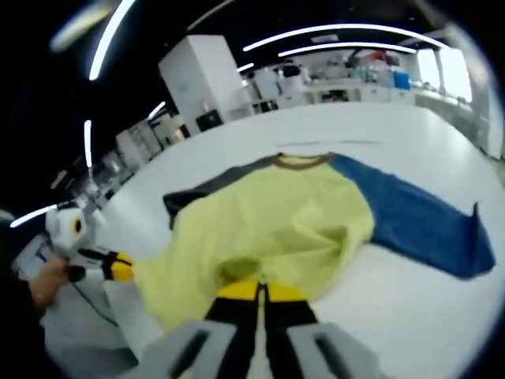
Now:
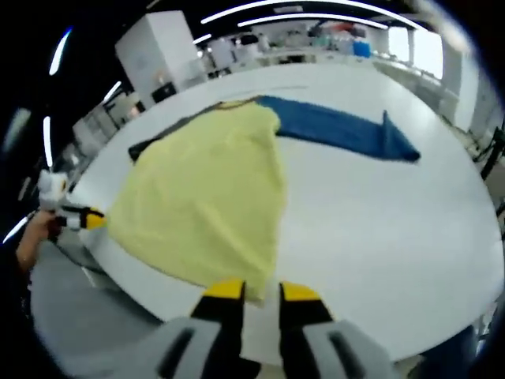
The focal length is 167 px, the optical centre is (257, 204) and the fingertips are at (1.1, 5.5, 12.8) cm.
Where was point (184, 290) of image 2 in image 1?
out of view
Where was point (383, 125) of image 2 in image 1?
[472, 225]
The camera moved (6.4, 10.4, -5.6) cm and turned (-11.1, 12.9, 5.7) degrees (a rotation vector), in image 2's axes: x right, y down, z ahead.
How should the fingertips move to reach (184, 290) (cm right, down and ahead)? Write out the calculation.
Match in image 1: out of view, so can't triangulate
Depth by eye ≈ 13.7 cm
Right of the camera ≈ -7.2 cm
Down from the camera ≈ 8.4 cm
From the fingertips = (right, down, depth) - fingertips = (-7.2, 8.4, 13.7) - (1.1, 5.5, 12.8) = (-8.3, 2.9, 0.9) cm
Between the fingers? no
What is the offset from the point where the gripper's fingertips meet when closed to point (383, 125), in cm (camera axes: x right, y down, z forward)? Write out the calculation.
Match in image 1: (472, 225)
Lens distortion: too large to triangulate
Depth by eye ≈ 18.6 cm
Right of the camera ≈ 19.8 cm
Down from the camera ≈ -12.6 cm
From the fingertips = (right, down, depth) - fingertips = (19.8, -12.6, 18.6) - (1.1, 5.5, 12.8) = (18.7, -18.1, 5.8) cm
Between the fingers? no
